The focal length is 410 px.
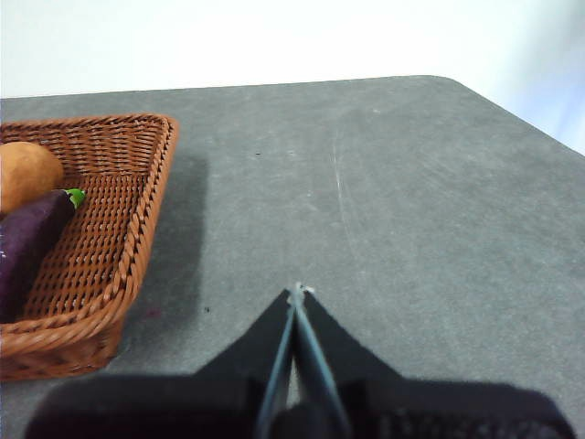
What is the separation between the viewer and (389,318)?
0.277 meters

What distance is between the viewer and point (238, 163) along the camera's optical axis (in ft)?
1.521

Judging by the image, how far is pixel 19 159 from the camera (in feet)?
1.069

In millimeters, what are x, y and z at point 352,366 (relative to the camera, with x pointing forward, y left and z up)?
(83, -11, -30)

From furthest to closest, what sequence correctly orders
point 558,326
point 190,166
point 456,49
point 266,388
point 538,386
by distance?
point 456,49 > point 190,166 > point 558,326 > point 538,386 > point 266,388

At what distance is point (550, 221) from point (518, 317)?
0.445 ft

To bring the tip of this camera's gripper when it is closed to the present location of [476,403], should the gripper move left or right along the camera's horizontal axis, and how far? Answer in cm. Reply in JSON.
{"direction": "right", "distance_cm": 2.3}

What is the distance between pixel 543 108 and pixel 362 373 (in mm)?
898

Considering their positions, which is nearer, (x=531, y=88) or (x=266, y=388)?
(x=266, y=388)

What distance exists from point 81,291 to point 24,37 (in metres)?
0.512

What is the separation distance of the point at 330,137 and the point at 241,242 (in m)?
0.235

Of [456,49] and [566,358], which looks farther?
[456,49]

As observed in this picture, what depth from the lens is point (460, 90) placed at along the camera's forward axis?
0.704 metres

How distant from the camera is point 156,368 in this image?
24.5 centimetres

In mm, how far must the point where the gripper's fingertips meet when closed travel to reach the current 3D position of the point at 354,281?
179

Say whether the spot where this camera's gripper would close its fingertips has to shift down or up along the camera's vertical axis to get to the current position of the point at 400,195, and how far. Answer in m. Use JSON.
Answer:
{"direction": "up", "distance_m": 0.049}

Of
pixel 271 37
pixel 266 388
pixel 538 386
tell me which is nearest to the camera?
pixel 266 388

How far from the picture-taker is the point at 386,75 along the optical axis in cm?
71.9

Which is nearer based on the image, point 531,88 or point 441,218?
point 441,218

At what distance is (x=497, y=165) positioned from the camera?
0.460 meters

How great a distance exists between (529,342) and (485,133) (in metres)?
0.346

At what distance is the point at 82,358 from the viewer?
0.749 feet

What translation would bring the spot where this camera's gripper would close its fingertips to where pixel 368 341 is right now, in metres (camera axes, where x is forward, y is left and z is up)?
(0.128, -0.044, -0.052)

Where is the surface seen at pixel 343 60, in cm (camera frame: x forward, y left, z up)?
(69.2, -7.3, 26.4)

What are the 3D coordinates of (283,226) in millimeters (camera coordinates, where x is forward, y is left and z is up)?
(364, 14, -7)

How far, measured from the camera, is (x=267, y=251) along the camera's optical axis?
1.099 feet

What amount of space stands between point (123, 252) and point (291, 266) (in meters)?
0.129
